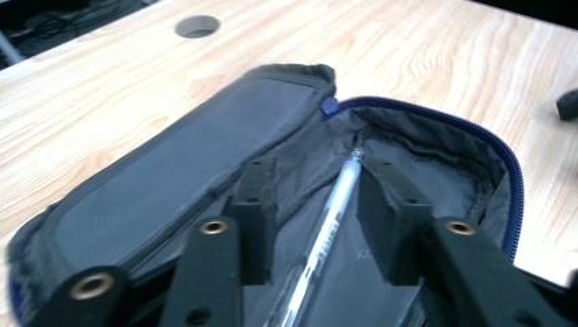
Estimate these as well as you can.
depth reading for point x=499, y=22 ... 33.4 centimetres
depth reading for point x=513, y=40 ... 31.2 centimetres
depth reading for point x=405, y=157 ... 20.3 centimetres
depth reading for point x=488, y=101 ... 25.6 centimetres
